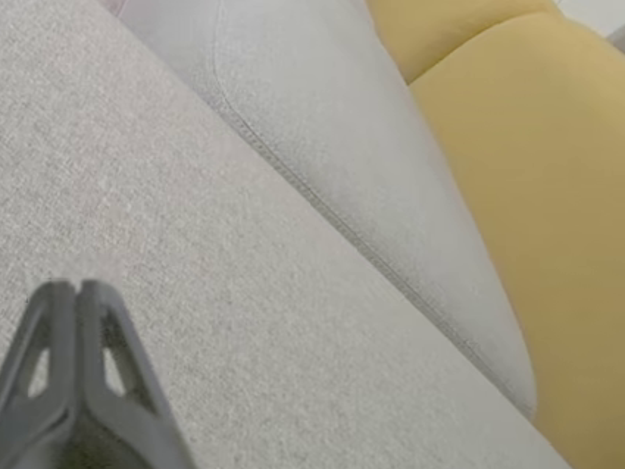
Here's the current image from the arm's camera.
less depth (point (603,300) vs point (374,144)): point (374,144)
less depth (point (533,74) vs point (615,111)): point (615,111)
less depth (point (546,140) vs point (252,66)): point (252,66)
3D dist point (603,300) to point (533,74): 604 mm
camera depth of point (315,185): 685 mm
